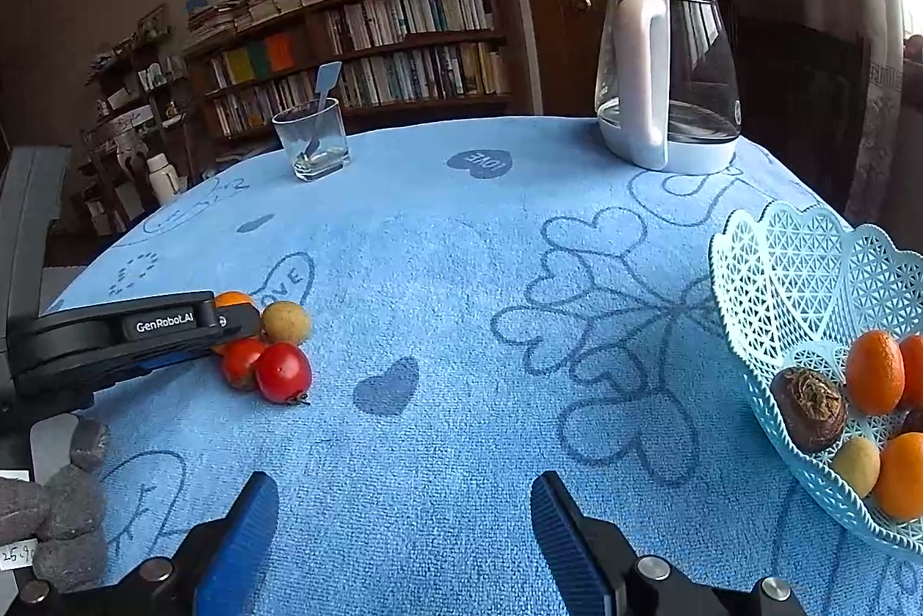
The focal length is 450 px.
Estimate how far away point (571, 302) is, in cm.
22.8
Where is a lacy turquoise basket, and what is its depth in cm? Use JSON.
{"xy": [782, 259], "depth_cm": 17.7}
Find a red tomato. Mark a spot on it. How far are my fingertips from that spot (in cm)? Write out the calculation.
Where the fingertips would meet: pixel (403, 488), depth ≈ 12.9 cm
Red tomato: pixel (280, 371), depth ≈ 20.8 cm
Forward = object depth - fingertip depth = 20.8 - 12.9 = 7.9 cm
Right of the fingertips ≈ -5.7 cm
Down from the fingertips ≈ -3.3 cm
Distance = sqrt(forward^2 + right^2 + down^2) = sqrt(7.9^2 + (-5.7)^2 + (-3.3)^2) = 10.3 cm
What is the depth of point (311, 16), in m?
1.439
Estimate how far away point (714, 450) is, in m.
0.149
